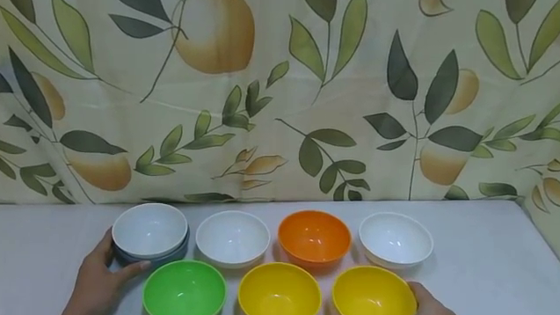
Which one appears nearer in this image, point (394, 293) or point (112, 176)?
point (394, 293)

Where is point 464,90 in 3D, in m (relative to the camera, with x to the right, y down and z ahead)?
(0.265, -0.103, 0.650)

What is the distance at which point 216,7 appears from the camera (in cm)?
51.4

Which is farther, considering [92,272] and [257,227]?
[257,227]

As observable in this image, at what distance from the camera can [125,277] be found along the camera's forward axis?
55.6 cm

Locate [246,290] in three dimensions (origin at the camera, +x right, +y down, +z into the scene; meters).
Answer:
(-0.046, 0.201, 0.551)

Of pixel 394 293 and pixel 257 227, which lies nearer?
pixel 394 293

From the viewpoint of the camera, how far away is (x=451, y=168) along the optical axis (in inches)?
29.65

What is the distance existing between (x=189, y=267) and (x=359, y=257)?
27.3 centimetres

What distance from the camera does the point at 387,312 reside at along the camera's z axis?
22.46 inches

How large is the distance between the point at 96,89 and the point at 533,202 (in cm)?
74.1

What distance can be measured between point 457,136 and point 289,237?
32.2 cm

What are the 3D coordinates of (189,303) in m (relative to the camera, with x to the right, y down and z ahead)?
(-0.124, 0.223, 0.550)

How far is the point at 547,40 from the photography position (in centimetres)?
58.1

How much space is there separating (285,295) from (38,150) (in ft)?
1.47

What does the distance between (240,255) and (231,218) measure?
7.5 centimetres

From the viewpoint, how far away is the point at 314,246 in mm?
678

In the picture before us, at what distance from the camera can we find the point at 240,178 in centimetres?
69.2

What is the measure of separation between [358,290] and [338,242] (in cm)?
11.2

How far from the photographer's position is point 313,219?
669mm

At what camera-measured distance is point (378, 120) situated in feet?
2.17
